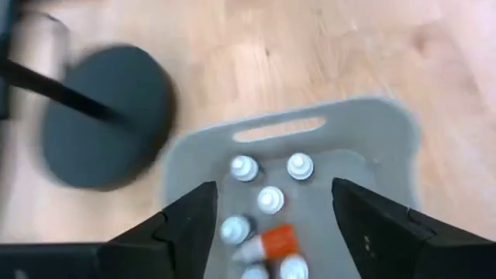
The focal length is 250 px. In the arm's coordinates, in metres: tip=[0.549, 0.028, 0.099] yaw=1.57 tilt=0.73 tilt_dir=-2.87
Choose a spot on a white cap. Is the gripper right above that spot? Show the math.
White cap: pixel (300, 163)
Spot straight below the gripper: (291, 206)
Offset right in the image ≈ 0.010 m
Offset up in the image ≈ 0.025 m
Image right, in the arm's axes = (cos(yaw), sin(yaw)) = (cos(1.57), sin(1.57)) = (0.001, 1.000)
Image up, in the arm's axes = (-sin(yaw), cos(yaw)) = (-1.000, 0.001)
Move = offset right × image right + offset up × image up = 0.010 × (0.001, 1.000) + 0.025 × (-1.000, 0.001) = (-0.025, 0.010) m
New position = tip + move = (0.549, 0.028) + (-0.025, 0.010) = (0.524, 0.038) m
Length of the move = √((-0.025)² + 0.010²) = 0.027 m
Lined up (within 0.02 m)? 0.027 ≥ 0.02, so no
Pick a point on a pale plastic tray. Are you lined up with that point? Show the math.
Pale plastic tray: pixel (362, 146)
Spot straight below the gripper: (291, 206)
Offset right in the image ≈ 0.055 m
Offset up in the image ≈ 0.040 m
Image right, in the arm's axes = (cos(yaw), sin(yaw)) = (cos(1.57), sin(1.57)) = (0.001, 1.000)
Image up, in the arm's axes = (-sin(yaw), cos(yaw)) = (-1.000, 0.001)
Move = offset right × image right + offset up × image up = 0.055 × (0.001, 1.000) + 0.040 × (-1.000, 0.001) = (-0.040, 0.055) m
New position = tip + move = (0.549, 0.028) + (-0.040, 0.055) = (0.509, 0.083) m
Length of the move = √((-0.040)² + 0.055²) = 0.068 m
Lined up (within 0.02 m)? 0.068 ≥ 0.02, so no
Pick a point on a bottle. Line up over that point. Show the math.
Bottle: pixel (274, 244)
Spot straight below the gripper: (291, 206)
Offset right in the image ≈ -0.013 m
Offset up in the image ≈ -0.027 m
Image right, in the arm's axes = (cos(yaw), sin(yaw)) = (cos(1.57), sin(1.57)) = (0.001, 1.000)
Image up, in the arm's axes = (-sin(yaw), cos(yaw)) = (-1.000, 0.001)
Move = offset right × image right + offset up × image up = -0.013 × (0.001, 1.000) + (-0.027) × (-1.000, 0.001) = (0.027, -0.013) m
New position = tip + move = (0.549, 0.028) + (0.027, -0.013) = (0.576, 0.015) m
Length of the move = √(0.027² + (-0.013)²) = 0.030 m
Lined up to begin with (within 0.02 m)? 0.030 ≥ 0.02, so no
